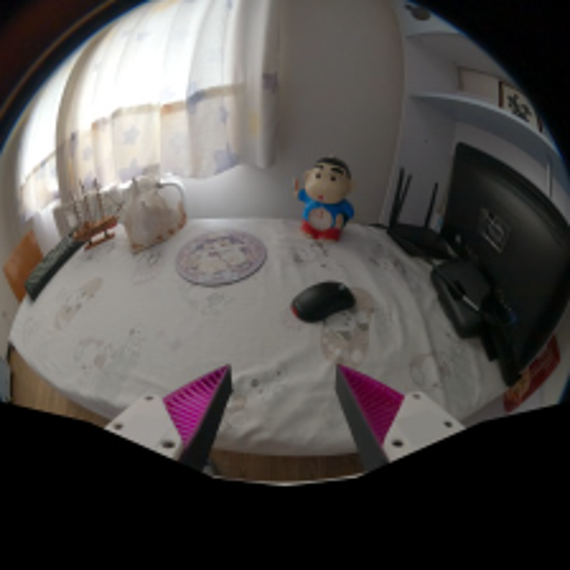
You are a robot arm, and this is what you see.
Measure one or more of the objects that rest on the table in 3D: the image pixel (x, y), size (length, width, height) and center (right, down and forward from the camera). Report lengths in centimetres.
black computer mouse: [319, 301]; [11.9, 5.4, 3.2]; [7.2, 3.1, 40.8] cm

